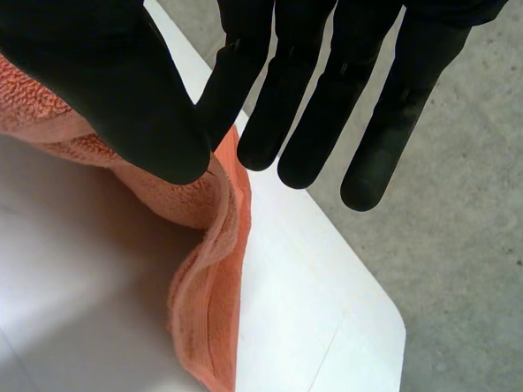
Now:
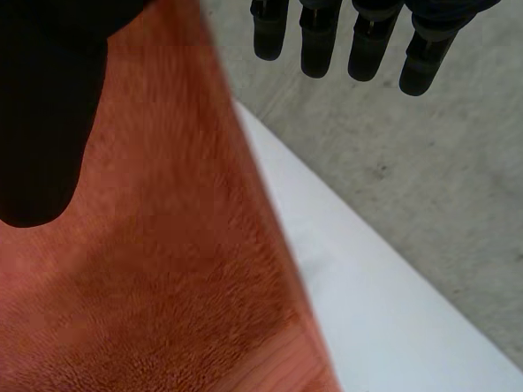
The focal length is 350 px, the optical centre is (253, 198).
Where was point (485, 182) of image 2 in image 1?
[359, 130]
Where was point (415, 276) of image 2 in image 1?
[304, 194]
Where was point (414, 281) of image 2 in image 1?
[302, 197]
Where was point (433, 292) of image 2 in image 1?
[315, 207]
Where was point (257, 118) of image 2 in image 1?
[203, 57]
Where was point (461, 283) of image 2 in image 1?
[335, 202]
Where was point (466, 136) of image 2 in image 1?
hidden
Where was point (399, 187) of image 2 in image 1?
hidden
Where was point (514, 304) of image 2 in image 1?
[365, 218]
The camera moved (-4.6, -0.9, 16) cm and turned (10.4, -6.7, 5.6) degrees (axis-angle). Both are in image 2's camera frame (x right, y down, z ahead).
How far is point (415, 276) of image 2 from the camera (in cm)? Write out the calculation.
In image 1: (304, 194)
Lens distortion: small
Corrected for the turn = (304, 194) rotated by (-10.4, 6.7, -5.6) degrees = (350, 252)
Shift in x = 350 − 415 = -65 px
Pixels from centre = 350 − 253 = 97 px
Depth = (focal length × move right − pixels from centre × move ahead) ÷ shift = (350 × (-4.6) − 97 × 16) ÷ (-65) = (-1610 − 1552) ÷ (-65) = -3162 ÷ (-65) = 48.6 cm
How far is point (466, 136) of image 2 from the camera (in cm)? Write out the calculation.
In image 1: hidden, so can't triangulate
Estimated depth ≈ 44.4 cm
